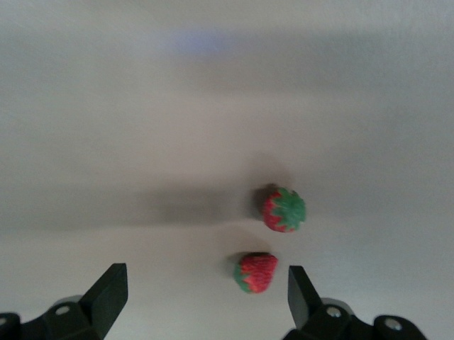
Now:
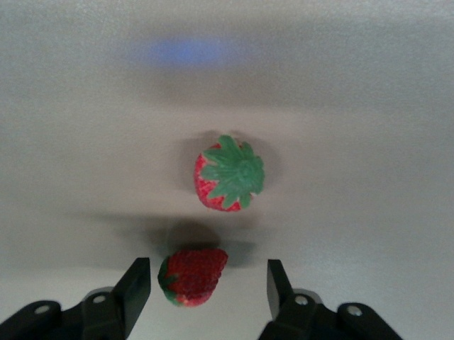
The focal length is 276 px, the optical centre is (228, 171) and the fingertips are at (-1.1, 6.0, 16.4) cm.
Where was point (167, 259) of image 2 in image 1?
[240, 263]
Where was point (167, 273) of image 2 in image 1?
[242, 272]
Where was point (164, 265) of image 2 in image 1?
[239, 268]
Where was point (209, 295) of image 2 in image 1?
[268, 285]
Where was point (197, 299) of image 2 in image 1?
[261, 288]
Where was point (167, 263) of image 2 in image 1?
[241, 265]
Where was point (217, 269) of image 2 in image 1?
[274, 269]
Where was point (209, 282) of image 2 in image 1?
[271, 277]
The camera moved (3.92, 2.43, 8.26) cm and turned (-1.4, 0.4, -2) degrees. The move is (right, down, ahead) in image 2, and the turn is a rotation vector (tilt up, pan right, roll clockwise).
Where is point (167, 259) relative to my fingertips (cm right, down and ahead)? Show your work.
In image 1: (240, 263)
Lens distortion: small
Corrected for the turn = (240, 263) rotated by (1.4, -0.4, 2) degrees = (235, 256)
Parallax in x = 235 - 167 = 68 px
Pixels from centre = 235 - 228 = 7 px
Depth = (focal length × move right - pixels from centre × move ahead) / parallax = (276 × 3.92 - 7 × 8.26) / 68 = (1081.92 - 57.82) / 68 = 1024.1 / 68 = 15.1 cm
Right of the camera = (x - centre x) × depth / focal length = (167 - 228) × 15.1 / 276 = -3.3 cm
Down from the camera = (y - centre y) × depth / focal length = (259 - 171) × 15.1 / 276 = 4.8 cm
From the fingertips = (right, down, depth) - fingertips = (-3.3, 4.8, 15.1) - (-1.1, 6.0, 16.4) = (-2.2, -1.2, -1.3) cm
Would closing now pinch that exact spot? maybe
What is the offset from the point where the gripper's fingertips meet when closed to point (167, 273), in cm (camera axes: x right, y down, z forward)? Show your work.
In image 1: (242, 272)
Lens distortion: small
Corrected for the turn = (242, 272) rotated by (1.4, -0.4, 2) degrees = (237, 265)
Parallax in x = 237 - 167 = 70 px
Pixels from centre = 237 - 228 = 9 px
Depth = (focal length × move right - pixels from centre × move ahead) / parallax = (276 × 3.92 - 9 × 8.26) / 70 = (1081.92 - 74.34) / 70 = 1007.58 / 70 = 14.4 cm
Right of the camera = (x - centre x) × depth / focal length = (167 - 228) × 14.4 / 276 = -3.2 cm
Down from the camera = (y - centre y) × depth / focal length = (273 - 171) × 14.4 / 276 = 5.3 cm
From the fingertips = (right, down, depth) - fingertips = (-3.2, 5.3, 14.4) - (-1.1, 6.0, 16.4) = (-2.1, -0.7, -2.0) cm
Would closing now pinch that exact spot? maybe
